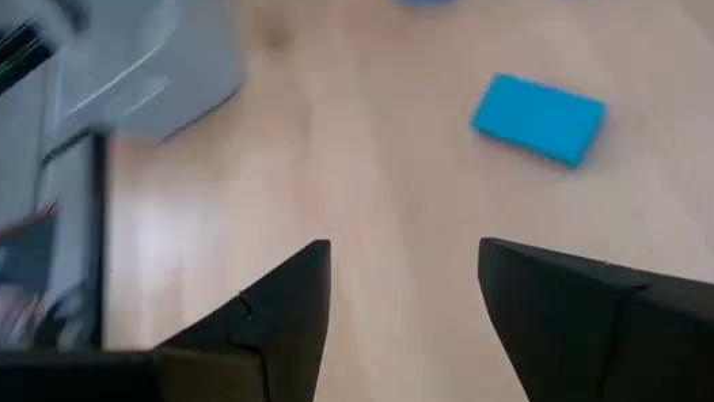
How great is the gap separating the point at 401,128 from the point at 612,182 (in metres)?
0.129

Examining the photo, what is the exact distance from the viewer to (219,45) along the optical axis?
35.8cm

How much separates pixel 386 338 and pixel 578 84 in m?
0.181

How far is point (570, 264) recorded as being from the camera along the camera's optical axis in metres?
0.080

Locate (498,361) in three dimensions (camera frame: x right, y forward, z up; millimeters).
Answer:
(73, 226, -82)

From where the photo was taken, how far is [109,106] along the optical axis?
0.342m

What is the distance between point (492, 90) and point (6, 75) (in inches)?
25.31

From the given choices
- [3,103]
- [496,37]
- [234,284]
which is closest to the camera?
[496,37]

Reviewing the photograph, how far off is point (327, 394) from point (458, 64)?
220 mm

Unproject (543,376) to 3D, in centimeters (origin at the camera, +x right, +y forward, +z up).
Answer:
(3.3, 7.8, -3.1)

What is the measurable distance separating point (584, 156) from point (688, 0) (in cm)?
10.0

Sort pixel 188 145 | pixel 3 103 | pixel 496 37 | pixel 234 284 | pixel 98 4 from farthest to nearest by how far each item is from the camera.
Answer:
pixel 3 103
pixel 98 4
pixel 188 145
pixel 234 284
pixel 496 37

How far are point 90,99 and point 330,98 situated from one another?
0.592 feet

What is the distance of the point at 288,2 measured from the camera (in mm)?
378

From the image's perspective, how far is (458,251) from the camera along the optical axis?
0.250 m

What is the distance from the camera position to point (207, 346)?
5.8 cm

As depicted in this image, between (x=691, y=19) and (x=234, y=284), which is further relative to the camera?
(x=234, y=284)

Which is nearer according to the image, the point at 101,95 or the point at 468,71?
the point at 468,71

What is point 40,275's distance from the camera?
0.432 metres

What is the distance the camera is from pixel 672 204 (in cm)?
20.5

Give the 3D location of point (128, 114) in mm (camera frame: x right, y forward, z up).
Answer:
(-184, 356, 70)

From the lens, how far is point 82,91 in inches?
16.97

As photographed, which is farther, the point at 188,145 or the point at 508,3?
the point at 188,145
